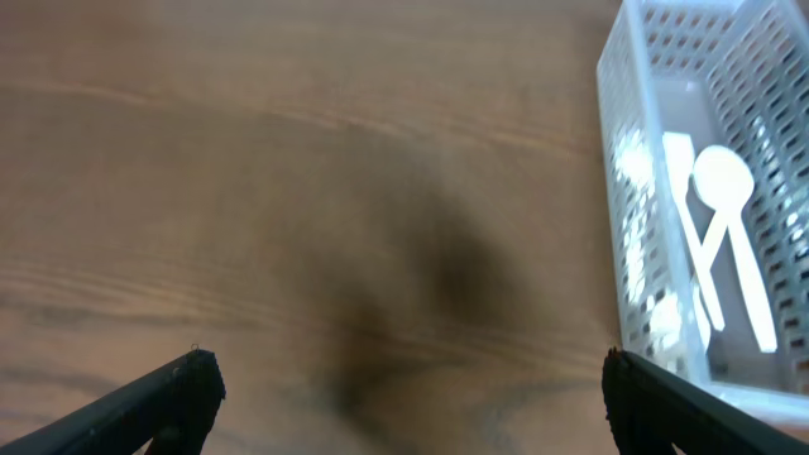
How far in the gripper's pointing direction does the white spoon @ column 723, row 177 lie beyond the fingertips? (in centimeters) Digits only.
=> 23.8
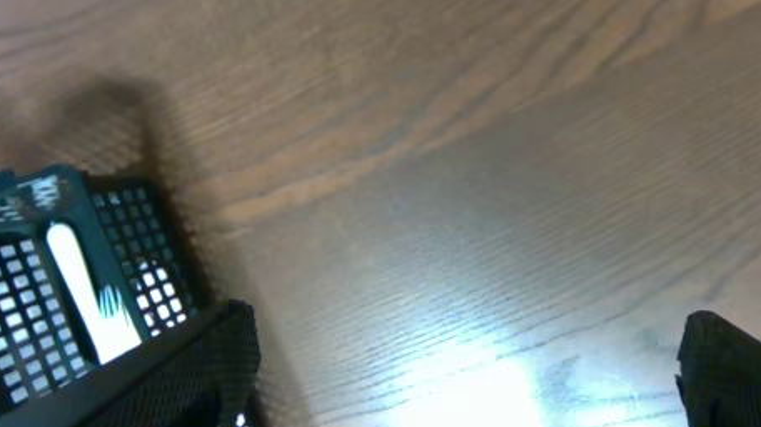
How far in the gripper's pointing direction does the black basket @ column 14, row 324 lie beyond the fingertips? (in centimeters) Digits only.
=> 22.6
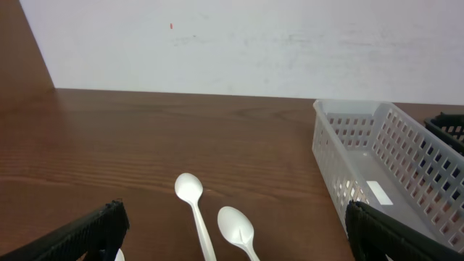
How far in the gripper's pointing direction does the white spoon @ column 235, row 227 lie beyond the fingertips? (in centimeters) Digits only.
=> 12.8
